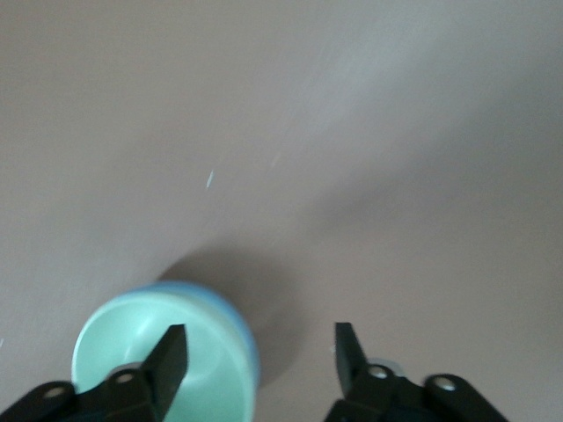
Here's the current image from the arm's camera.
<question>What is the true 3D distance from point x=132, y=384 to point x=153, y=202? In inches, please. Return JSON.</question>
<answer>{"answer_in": 7.8}</answer>
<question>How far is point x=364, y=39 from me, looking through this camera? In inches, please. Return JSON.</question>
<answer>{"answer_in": 10.8}</answer>
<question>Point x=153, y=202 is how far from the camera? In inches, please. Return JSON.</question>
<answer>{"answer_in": 11.2}</answer>
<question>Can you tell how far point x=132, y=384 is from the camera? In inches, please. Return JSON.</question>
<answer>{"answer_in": 4.2}</answer>
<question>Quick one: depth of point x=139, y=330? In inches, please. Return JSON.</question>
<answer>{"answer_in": 9.9}</answer>
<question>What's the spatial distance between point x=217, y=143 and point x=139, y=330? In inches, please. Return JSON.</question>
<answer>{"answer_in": 6.2}</answer>
